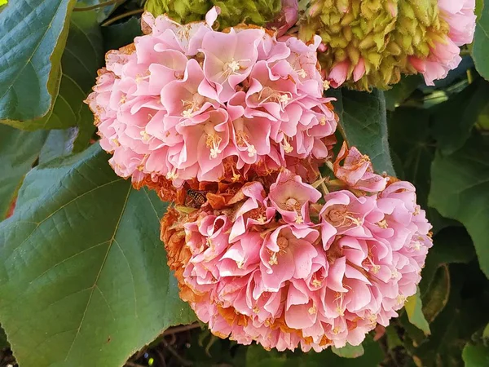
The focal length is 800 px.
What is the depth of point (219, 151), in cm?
41.2
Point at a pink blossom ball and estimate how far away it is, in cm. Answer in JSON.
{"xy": [298, 262], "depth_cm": 42.1}
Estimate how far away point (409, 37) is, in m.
0.435
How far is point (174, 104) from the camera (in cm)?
41.7
